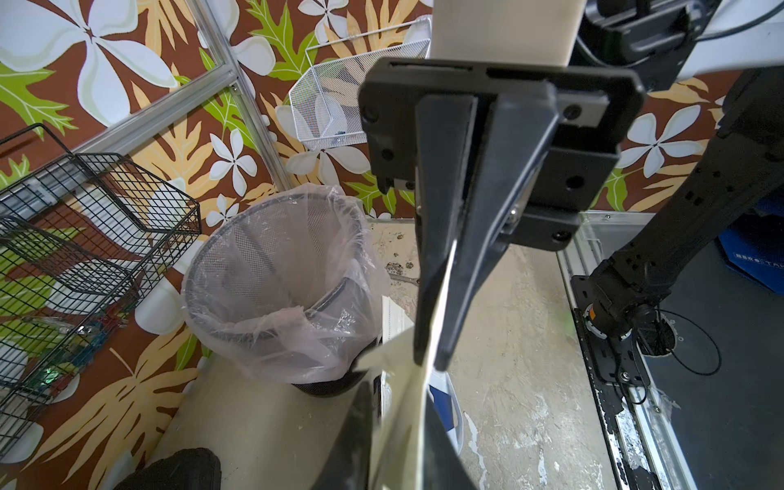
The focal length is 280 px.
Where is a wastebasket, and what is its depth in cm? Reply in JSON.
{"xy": [287, 281], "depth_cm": 51.5}
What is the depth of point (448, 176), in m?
0.084
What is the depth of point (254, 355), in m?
0.293
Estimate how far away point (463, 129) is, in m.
0.088
